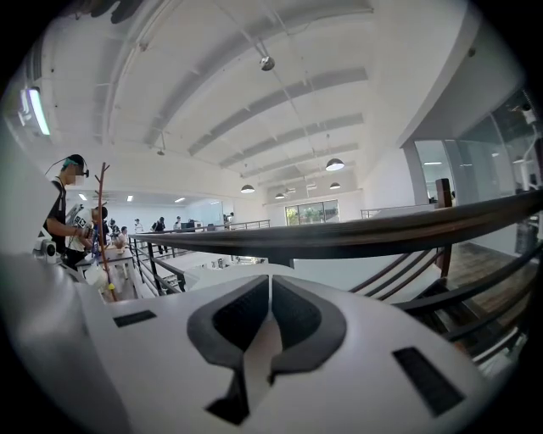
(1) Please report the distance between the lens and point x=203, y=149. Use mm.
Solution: 4053 millimeters
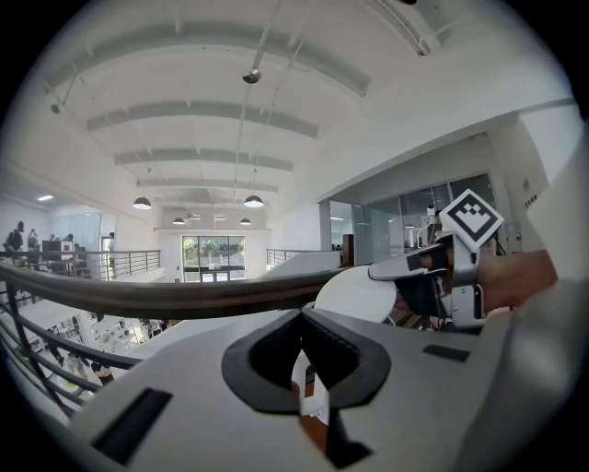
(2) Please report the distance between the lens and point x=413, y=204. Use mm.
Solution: 2802 millimeters
